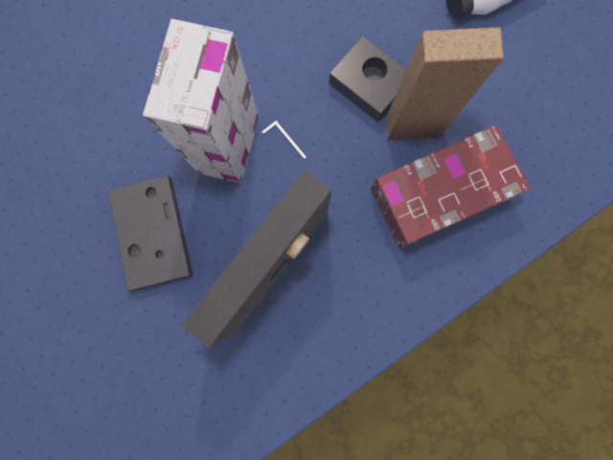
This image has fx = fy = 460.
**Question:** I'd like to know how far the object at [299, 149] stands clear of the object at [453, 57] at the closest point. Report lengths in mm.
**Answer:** 88

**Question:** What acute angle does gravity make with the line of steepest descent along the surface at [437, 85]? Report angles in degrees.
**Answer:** 0

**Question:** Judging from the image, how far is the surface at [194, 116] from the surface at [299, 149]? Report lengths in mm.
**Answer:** 176

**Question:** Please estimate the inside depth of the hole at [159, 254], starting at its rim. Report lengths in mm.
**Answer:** 8

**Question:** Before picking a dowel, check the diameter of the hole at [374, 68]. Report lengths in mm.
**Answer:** 26

